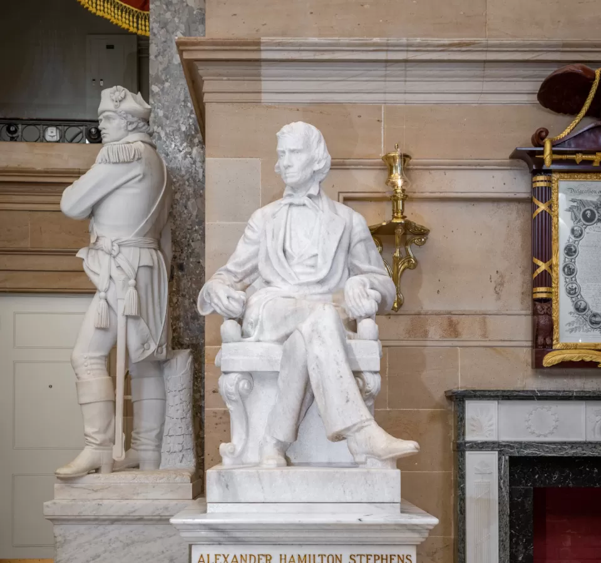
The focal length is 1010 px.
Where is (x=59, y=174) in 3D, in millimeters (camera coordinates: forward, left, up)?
(8820, 2108, 935)

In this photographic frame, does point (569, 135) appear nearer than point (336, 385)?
No

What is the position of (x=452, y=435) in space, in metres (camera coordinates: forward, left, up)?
(5.65, -0.85, -0.86)

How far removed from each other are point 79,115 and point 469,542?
6.38 meters

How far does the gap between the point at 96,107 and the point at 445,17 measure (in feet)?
16.5

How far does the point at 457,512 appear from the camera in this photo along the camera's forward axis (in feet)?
18.0

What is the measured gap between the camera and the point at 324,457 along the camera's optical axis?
4289mm

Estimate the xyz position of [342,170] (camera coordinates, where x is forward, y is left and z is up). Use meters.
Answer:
(5.85, -0.24, 0.65)

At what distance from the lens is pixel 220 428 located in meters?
5.73

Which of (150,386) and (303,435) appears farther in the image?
(150,386)

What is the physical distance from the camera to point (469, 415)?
543 cm

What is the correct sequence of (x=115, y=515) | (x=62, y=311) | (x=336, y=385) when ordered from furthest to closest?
(x=62, y=311) > (x=115, y=515) > (x=336, y=385)

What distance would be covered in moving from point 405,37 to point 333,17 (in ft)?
1.46

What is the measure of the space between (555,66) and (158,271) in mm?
2588

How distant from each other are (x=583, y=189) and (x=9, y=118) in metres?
5.81

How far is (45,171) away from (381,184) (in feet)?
13.2

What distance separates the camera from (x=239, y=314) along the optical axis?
4422 mm

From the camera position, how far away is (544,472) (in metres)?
5.50

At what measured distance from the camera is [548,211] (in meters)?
5.69

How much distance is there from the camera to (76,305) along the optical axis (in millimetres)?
8883

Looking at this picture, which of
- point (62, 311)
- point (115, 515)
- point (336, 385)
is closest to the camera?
point (336, 385)

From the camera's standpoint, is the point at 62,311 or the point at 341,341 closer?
the point at 341,341

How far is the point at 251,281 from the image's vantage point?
478 centimetres
